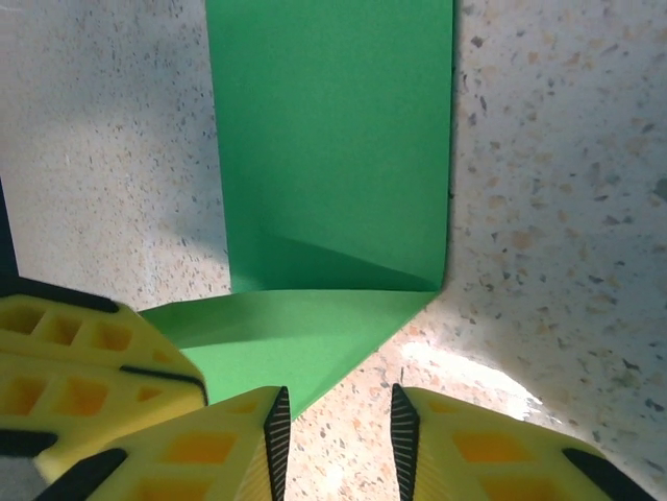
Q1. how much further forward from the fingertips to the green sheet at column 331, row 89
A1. 63 millimetres

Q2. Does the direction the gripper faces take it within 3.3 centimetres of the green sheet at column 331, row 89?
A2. No

